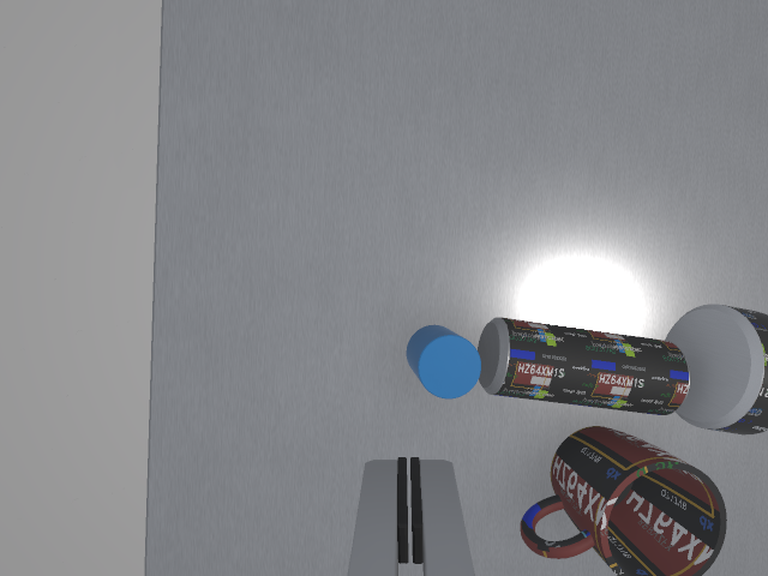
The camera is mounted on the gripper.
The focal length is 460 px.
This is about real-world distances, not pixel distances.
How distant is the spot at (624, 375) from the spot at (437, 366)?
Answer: 0.12 m
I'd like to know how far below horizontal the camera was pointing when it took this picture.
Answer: 84°
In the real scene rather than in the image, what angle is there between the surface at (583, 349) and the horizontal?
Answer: 34°
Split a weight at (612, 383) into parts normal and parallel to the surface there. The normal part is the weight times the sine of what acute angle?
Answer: 81°
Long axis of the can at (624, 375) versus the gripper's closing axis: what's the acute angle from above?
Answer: 10°
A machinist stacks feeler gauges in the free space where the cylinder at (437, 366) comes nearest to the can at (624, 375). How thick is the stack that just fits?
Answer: 0.01 m
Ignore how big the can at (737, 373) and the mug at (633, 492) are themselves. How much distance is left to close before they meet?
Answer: 0.03 m
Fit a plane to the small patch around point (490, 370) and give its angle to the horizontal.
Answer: 89°
